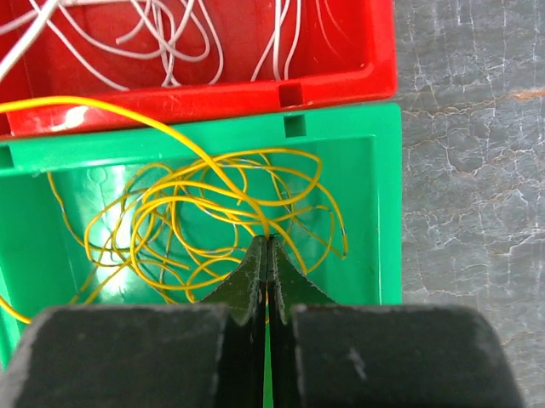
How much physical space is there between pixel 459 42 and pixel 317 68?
86mm

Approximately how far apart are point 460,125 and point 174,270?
0.606ft

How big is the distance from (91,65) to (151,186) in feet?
0.220

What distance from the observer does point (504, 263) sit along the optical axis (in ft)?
0.692

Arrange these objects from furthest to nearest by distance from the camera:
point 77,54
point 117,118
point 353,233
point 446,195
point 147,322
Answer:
point 446,195
point 77,54
point 353,233
point 117,118
point 147,322

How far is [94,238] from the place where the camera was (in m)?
0.181

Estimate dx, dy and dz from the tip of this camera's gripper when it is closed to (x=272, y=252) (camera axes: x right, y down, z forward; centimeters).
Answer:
(0.3, 0.0, -2.6)

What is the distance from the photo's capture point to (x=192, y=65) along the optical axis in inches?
6.65

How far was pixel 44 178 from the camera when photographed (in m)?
0.166

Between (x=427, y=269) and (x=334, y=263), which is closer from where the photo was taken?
(x=334, y=263)

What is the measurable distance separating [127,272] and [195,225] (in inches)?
1.87

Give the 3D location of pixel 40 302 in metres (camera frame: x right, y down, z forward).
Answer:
(-0.108, 0.046, 0.155)

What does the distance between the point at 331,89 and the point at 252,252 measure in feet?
0.206

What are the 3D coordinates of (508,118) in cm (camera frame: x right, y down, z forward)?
(14.0, -5.1, 19.3)

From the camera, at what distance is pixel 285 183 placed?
183 millimetres

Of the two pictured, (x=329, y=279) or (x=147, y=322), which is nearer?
(x=147, y=322)

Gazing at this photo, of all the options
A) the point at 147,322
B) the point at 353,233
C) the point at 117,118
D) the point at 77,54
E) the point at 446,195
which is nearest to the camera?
the point at 147,322

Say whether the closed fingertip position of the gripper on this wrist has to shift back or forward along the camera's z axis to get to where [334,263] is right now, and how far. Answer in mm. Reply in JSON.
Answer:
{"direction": "forward", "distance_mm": 25}

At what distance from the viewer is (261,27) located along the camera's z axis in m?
0.168

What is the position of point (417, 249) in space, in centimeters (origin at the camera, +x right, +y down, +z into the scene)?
(9.0, 2.8, 20.3)

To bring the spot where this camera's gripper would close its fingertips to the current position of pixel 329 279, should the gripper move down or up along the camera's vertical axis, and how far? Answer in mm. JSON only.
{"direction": "down", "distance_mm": 24}

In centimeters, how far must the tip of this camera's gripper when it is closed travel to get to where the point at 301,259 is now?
4.9

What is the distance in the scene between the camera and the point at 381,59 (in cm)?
10.3

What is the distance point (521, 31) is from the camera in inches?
7.26

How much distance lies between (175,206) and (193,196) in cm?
2.1

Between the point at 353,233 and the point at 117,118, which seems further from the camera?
the point at 353,233

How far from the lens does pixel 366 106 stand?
0.344 ft
